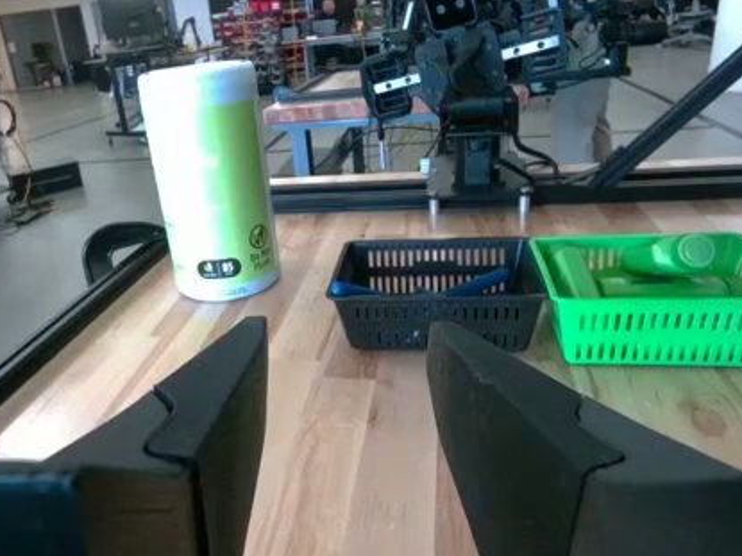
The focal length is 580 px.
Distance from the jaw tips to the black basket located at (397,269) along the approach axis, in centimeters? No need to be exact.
40 centimeters

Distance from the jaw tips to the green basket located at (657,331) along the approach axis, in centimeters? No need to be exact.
25 centimeters

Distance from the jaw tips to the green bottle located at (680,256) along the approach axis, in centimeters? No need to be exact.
32 centimeters

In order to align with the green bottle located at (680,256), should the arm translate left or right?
right

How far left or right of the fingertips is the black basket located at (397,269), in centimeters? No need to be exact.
8 centimeters to the right

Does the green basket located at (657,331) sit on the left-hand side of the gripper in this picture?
no

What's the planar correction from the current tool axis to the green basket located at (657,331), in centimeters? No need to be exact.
23 centimeters to the right, 13 centimeters down

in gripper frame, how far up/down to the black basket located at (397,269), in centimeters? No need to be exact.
14 centimeters down

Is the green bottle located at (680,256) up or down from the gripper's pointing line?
down

